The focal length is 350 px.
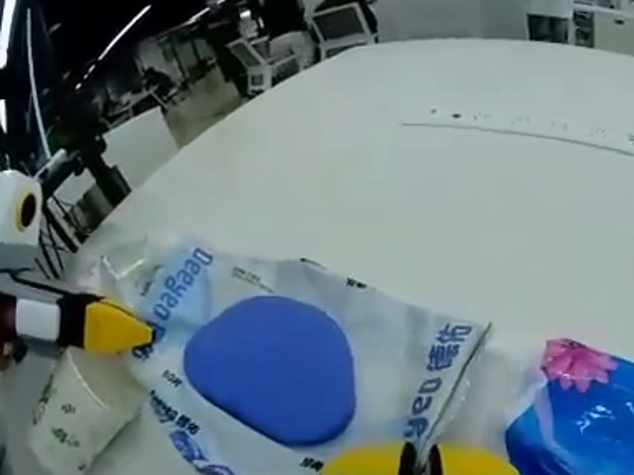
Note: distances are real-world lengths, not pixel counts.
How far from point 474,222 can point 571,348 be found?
4.56 inches

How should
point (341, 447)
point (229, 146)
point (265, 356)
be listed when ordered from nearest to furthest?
1. point (341, 447)
2. point (265, 356)
3. point (229, 146)

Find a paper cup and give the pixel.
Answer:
[78, 414]

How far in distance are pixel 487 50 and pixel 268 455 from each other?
77.6 cm

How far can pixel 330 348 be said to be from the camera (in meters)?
0.165

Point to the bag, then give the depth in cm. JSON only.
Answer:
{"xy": [285, 368], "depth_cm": 16.6}

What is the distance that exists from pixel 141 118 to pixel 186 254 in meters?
1.919

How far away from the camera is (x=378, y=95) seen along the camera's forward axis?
489mm

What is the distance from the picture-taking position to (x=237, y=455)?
14.4cm

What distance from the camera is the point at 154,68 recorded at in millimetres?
4488

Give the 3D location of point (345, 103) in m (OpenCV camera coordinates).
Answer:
(0.032, -0.202, 0.499)

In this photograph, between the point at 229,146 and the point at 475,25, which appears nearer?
the point at 229,146

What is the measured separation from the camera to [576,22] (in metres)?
1.809

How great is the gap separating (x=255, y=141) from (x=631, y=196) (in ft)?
1.493

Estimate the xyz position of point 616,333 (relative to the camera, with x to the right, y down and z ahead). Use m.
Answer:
(0.145, 0.044, 0.120)

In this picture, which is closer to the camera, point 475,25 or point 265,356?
point 265,356

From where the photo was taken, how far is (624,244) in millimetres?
155

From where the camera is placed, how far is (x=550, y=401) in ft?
0.337

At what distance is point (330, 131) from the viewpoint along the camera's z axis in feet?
1.376
